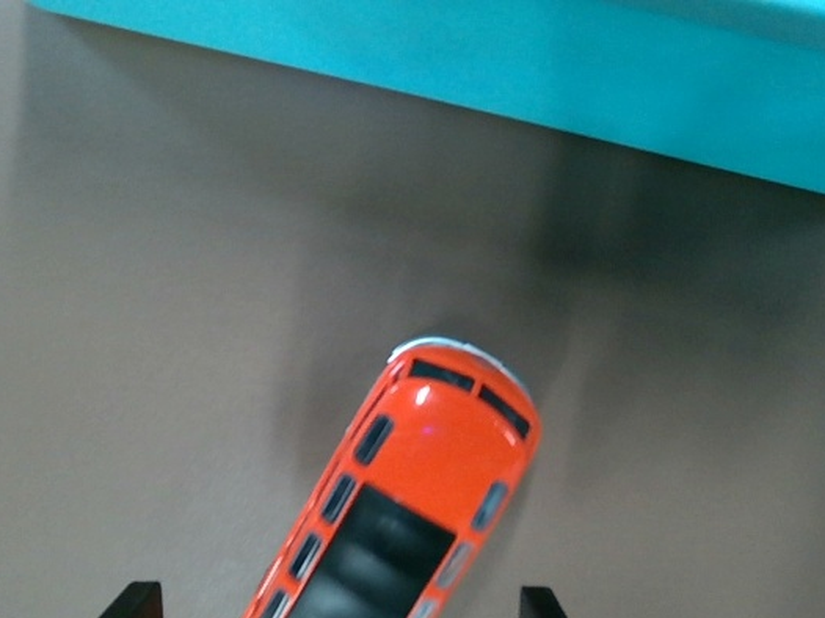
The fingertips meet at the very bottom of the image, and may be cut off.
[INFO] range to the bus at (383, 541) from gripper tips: 2cm
